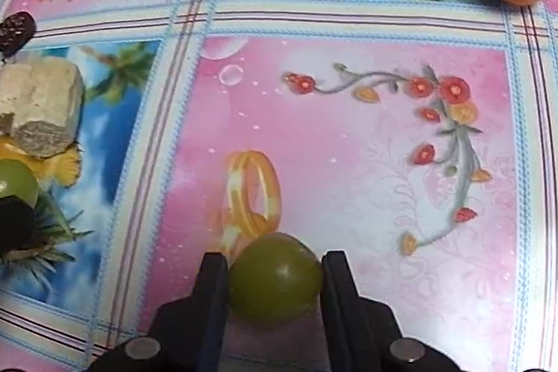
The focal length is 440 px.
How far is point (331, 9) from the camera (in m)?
0.18
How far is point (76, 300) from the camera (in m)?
0.15
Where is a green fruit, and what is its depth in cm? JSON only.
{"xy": [277, 277], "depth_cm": 10.7}
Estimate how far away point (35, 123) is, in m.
0.15
